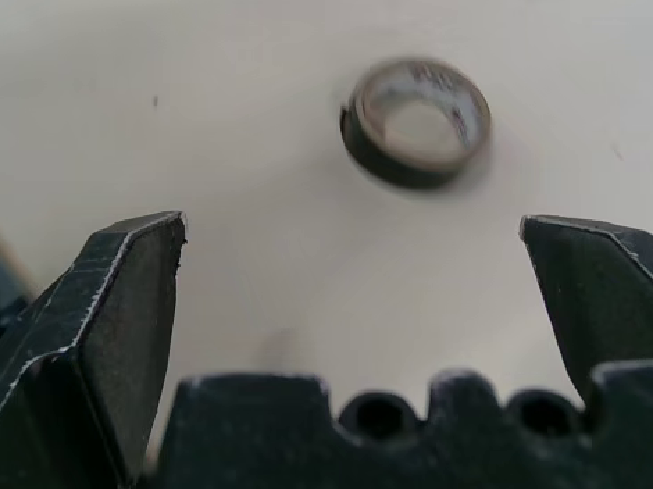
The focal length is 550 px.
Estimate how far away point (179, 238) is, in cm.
10.4
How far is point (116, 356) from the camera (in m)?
0.066
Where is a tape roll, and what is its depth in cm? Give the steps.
Location: (416, 122)
Opposite edges: (364, 76), (464, 166)
Size in the image = √((464 - 364)² + (166 - 76)²) = 135 px
True size ≈ 5.1 cm
Depth = focal length · true size / size in the image = 550 · 5.1 / 135 = 20.8 cm
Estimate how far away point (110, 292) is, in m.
0.066
